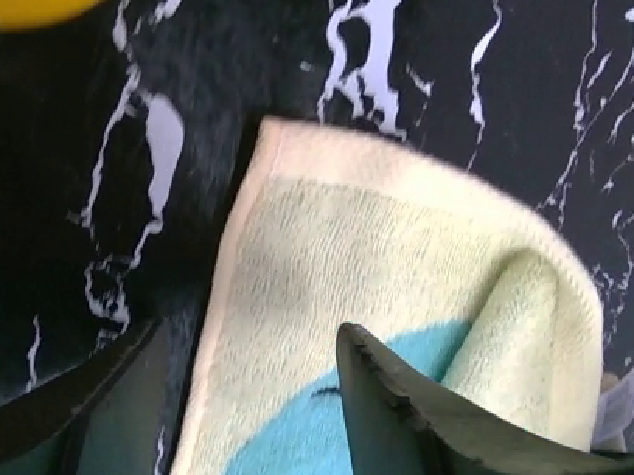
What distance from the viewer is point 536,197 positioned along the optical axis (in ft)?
0.670

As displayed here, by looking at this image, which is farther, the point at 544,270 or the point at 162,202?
the point at 544,270

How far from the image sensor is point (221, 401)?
165mm

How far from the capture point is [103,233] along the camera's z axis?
134 mm

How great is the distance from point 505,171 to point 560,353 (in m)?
0.064

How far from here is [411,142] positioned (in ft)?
0.559

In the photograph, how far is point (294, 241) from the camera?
159 mm

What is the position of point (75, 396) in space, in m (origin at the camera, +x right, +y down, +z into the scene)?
(-0.037, 0.025, 0.089)

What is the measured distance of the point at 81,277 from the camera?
0.134 metres

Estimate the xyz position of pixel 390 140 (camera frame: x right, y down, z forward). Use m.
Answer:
(0.019, -0.026, 0.167)

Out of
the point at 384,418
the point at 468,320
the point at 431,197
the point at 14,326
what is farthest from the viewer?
the point at 468,320

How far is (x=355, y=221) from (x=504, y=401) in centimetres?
8.3

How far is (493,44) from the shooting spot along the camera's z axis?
174 millimetres

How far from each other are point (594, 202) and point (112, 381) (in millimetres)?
182

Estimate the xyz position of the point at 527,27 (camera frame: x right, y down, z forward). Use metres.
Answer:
(0.059, -0.059, 0.178)

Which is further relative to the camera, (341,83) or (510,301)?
(510,301)

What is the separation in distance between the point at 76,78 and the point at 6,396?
75 mm

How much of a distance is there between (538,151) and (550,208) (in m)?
0.023

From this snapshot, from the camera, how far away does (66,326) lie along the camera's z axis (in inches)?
5.35

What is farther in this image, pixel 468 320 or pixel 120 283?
pixel 468 320

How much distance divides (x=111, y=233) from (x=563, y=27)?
142 millimetres

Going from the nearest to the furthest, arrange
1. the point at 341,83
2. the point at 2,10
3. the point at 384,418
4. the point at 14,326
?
the point at 2,10 → the point at 384,418 → the point at 14,326 → the point at 341,83

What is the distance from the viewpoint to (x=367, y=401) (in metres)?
0.112
